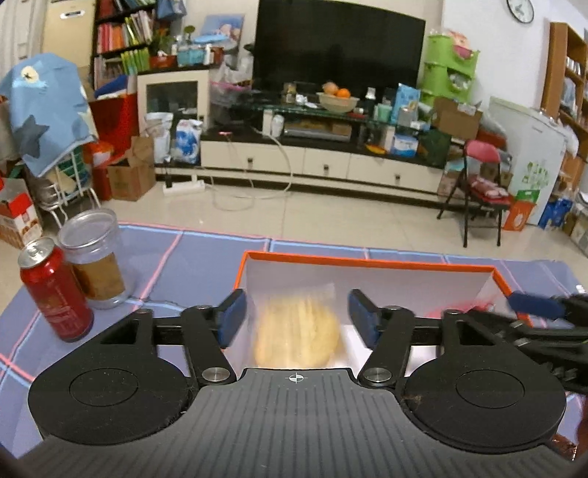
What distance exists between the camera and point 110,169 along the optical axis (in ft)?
3.910

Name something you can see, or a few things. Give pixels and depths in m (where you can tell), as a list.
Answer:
- television (338, 48): 1.361 m
- yellow snack (297, 332)

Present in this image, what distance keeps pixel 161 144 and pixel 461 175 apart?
1696mm

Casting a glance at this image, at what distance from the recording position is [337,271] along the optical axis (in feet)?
0.866

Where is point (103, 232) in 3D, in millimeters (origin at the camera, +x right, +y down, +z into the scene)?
(-228, 2, 259)

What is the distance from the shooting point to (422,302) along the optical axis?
293 mm

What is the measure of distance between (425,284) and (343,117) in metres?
1.301

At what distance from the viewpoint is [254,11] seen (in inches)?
59.30

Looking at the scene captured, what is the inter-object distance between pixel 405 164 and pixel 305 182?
1.871ft

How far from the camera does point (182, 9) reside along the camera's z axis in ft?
4.366

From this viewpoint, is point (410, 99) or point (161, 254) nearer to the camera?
point (161, 254)

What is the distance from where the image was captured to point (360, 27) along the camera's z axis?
1.272 metres

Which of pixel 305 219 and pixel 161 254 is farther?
pixel 305 219

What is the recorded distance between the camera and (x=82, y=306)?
24.0cm

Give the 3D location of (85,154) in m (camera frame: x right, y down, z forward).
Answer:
(-1.210, -0.425, 1.155)

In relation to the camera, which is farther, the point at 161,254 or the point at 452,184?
the point at 452,184

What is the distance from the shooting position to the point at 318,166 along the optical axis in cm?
145.0

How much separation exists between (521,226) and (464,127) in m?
0.828
